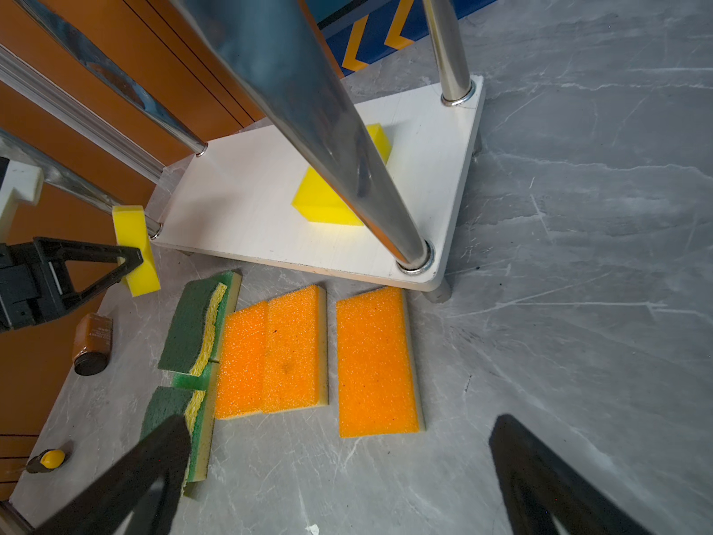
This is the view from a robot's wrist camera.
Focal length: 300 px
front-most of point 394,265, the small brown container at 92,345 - Point 394,265.
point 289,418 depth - 30 centimetres.
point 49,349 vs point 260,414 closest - Point 260,414.
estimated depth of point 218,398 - 34 centimetres.
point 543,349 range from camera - 23 centimetres.
